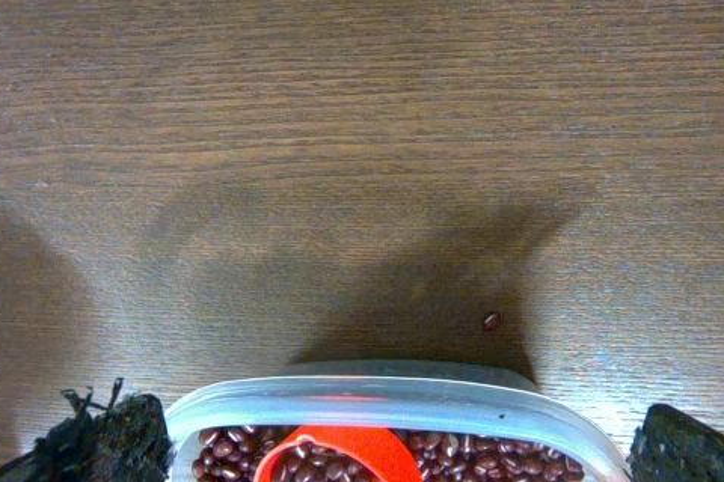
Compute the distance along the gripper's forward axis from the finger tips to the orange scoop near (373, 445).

4.6 cm

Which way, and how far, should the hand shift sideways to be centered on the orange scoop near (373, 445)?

1.1 cm to the left

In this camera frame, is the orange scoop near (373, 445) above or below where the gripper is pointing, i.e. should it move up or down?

down

